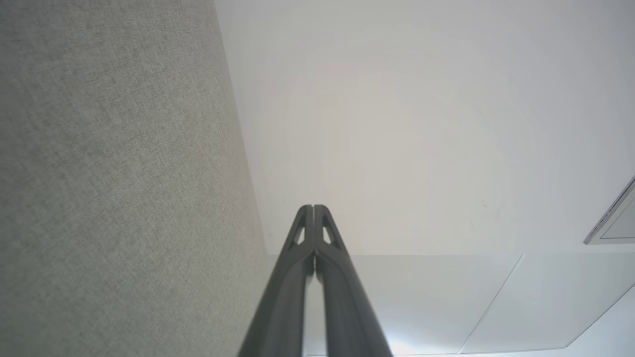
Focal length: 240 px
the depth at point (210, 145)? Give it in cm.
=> 27.3 cm
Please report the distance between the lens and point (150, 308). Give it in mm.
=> 178 mm
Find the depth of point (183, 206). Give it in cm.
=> 21.8 cm
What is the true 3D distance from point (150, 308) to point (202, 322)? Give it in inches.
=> 3.3 in
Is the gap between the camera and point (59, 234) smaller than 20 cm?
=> yes
